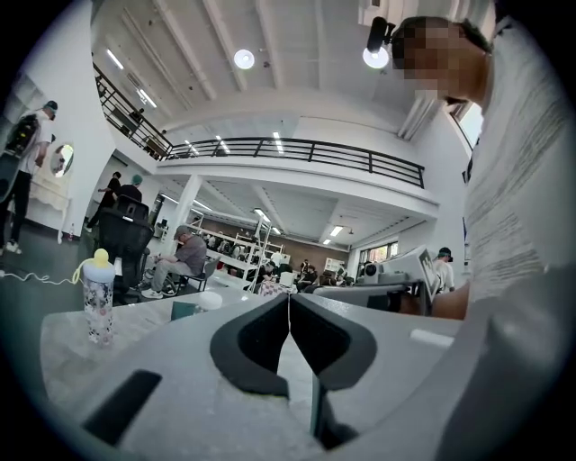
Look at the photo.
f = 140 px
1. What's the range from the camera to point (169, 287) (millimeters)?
1650 millimeters
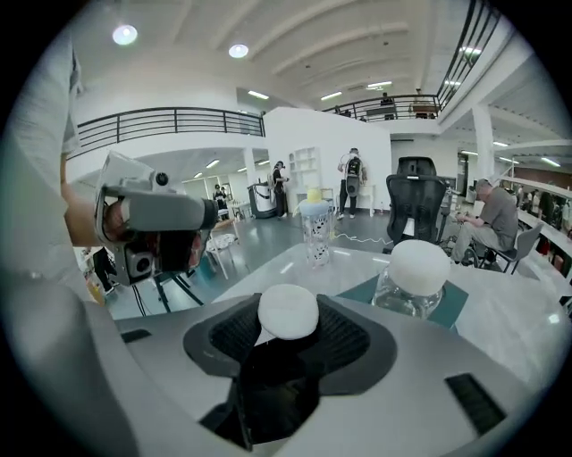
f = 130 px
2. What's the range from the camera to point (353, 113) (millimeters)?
3675 millimeters
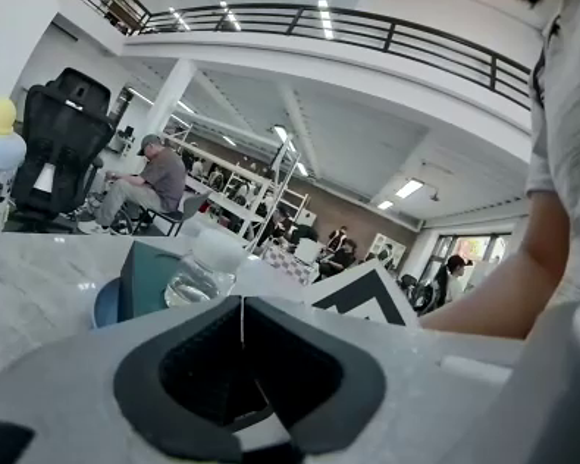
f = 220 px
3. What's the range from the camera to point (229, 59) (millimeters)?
2292 millimeters
